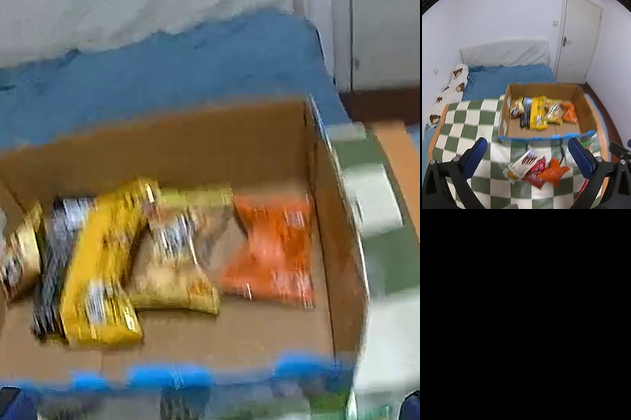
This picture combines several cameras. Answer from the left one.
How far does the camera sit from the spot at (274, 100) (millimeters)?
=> Depth: 451 millimeters.
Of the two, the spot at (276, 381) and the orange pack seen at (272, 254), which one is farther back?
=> That would be the orange pack seen at (272, 254).
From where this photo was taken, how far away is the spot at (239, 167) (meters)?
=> Depth: 0.513 meters.
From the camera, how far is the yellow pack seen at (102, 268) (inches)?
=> About 17.7 inches.
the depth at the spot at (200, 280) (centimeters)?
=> Around 44.3 centimeters.
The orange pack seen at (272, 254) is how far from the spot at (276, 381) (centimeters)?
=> I get 16.6 centimeters.
